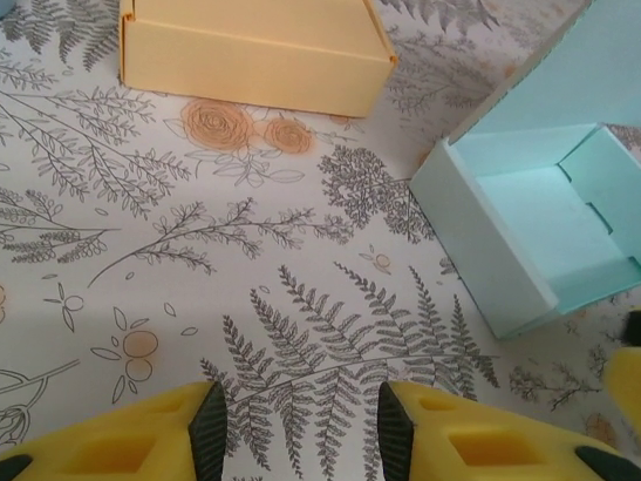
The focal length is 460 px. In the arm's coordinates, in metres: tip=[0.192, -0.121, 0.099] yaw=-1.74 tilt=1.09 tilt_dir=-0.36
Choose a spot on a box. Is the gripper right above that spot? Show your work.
Box: pixel (278, 29)
Spot straight below the gripper: (216, 464)
Gap right in the picture: about 0.005 m
Gap up in the picture: about 0.204 m
Picture right, in the arm's axes = (cos(yaw), sin(yaw)) = (cos(-1.74), sin(-1.74)) = (-0.168, -0.986)
Picture up, in the arm's axes = (-sin(yaw), cos(yaw)) = (0.986, -0.168)
Move = gap right * picture right + gap up * picture up = 0.005 * (-0.168, -0.986) + 0.204 * (0.986, -0.168) = (0.200, -0.039) m
Goal = tip + move = (0.192, -0.121) + (0.200, -0.039) = (0.392, -0.160) m
Distance to move = sqrt(0.200^2 + (-0.039)^2) = 0.204 m
Lined up (within 0.02 m)? 0.204 >= 0.02, so no
